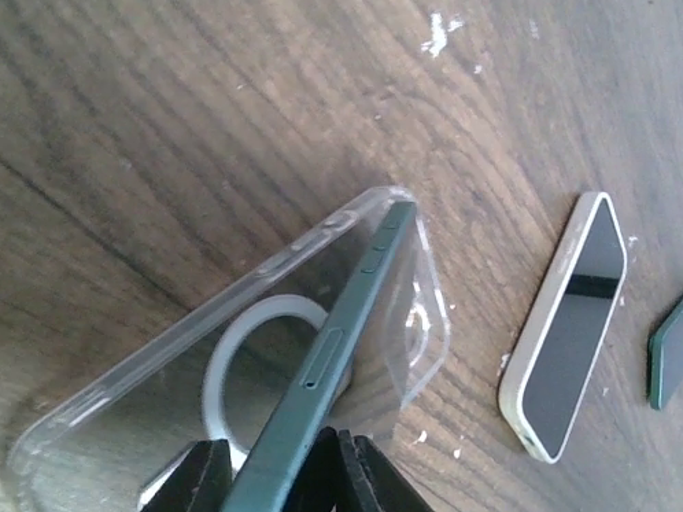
**For alignment with the case @ (x=87, y=464), is a left correction of the hand required?
1. No 2. Yes**
2.

**how much further does the gripper need to advance to be level with the phone @ (x=556, y=352)
1. 17 cm 2. 11 cm**
1.

**left or right of the gripper, the phone @ (x=556, y=352)?
1. left 2. right**
2.

